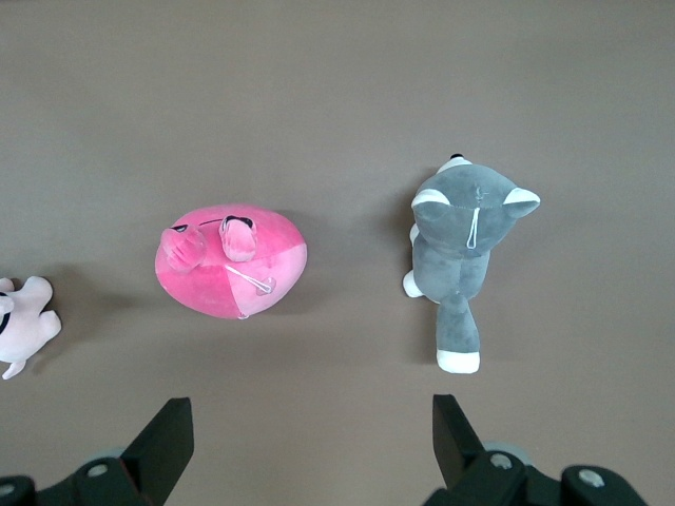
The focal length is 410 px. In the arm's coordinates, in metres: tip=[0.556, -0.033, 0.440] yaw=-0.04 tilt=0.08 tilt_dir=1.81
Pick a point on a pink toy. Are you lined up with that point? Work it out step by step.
Pink toy: at (228, 260)
Going straight down, the gripper lands at: (337, 284)
Error right in the picture ≈ -0.115 m
Error up in the picture ≈ 0.045 m
Picture right, in the arm's axes = (cos(yaw), sin(yaw)) = (cos(-0.04), sin(-0.04)) = (0.999, -0.040)
Picture up, in the arm's axes = (-sin(yaw), cos(yaw)) = (0.040, 0.999)
Move = error right · picture right + error up · picture up = -0.115 · (0.999, -0.040) + 0.045 · (0.040, 0.999) = (-0.113, 0.050) m
New position = tip + move = (0.556, -0.033) + (-0.113, 0.050) = (0.443, 0.017) m
Length of the move = √((-0.113)² + 0.050²) = 0.124 m
Lined up (within 0.02 m)? 0.124 ≥ 0.02, so no
